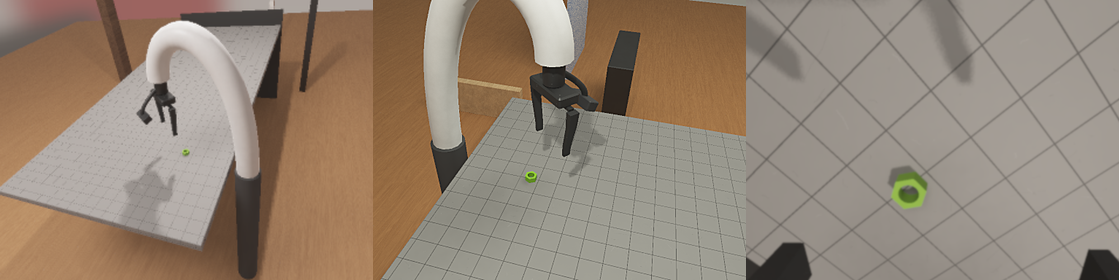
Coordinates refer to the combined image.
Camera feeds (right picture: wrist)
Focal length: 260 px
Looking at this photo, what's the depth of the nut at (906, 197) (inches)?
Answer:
8.6 in
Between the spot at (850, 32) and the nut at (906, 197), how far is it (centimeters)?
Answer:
13.0 cm
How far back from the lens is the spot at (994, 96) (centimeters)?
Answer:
19.2 cm
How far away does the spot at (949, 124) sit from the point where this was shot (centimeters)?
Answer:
20.2 cm
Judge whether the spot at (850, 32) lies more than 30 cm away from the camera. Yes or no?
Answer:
No
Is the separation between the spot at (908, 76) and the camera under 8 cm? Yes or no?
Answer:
No
